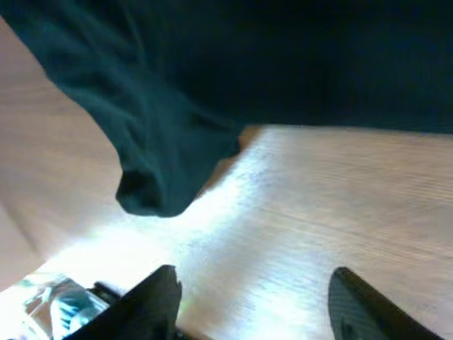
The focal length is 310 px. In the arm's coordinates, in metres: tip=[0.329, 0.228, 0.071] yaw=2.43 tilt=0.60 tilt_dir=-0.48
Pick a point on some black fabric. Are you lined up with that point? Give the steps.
Black fabric: pixel (181, 70)
Going straight down, the gripper lands at: (344, 167)
Error right in the picture ≈ -0.094 m
Error up in the picture ≈ 0.036 m
Picture right, in the arm's axes = (cos(yaw), sin(yaw)) = (cos(2.43), sin(2.43)) = (-0.757, 0.653)
Picture up, in the arm's axes = (-sin(yaw), cos(yaw)) = (-0.653, -0.757)
Move = error right · picture right + error up · picture up = -0.094 · (-0.757, 0.653) + 0.036 · (-0.653, -0.757) = (0.048, -0.089) m
New position = tip + move = (0.329, 0.228) + (0.048, -0.089) = (0.377, 0.139) m
Length of the move = √(0.048² + (-0.089)²) = 0.101 m
Lined up (within 0.02 m)? 0.101 ≥ 0.02, so no
